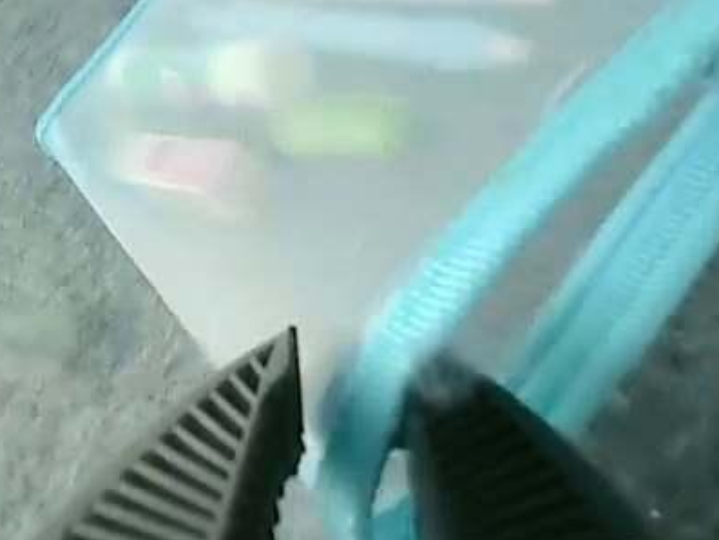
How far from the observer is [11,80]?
0.338 meters

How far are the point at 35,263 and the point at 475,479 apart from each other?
8.50 inches

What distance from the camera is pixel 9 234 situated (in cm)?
29.0

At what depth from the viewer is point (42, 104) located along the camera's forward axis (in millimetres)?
315

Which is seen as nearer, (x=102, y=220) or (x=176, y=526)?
(x=176, y=526)

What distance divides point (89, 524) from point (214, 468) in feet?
0.049

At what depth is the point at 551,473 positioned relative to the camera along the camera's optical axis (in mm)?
96

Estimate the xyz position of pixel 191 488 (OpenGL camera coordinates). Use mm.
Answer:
(-19, -25, -95)

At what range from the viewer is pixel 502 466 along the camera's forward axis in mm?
98

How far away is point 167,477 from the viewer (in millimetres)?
97

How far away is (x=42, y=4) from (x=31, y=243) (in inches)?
5.04

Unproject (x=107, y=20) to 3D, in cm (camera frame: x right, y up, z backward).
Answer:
(-9.7, 9.7, -31.6)

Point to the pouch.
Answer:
(346, 249)

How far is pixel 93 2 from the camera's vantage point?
32.8 cm

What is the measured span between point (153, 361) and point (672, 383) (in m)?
0.135

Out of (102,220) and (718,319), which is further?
(102,220)

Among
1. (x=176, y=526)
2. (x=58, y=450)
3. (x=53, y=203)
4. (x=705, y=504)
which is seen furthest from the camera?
(x=53, y=203)

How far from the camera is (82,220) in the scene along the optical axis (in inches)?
10.58
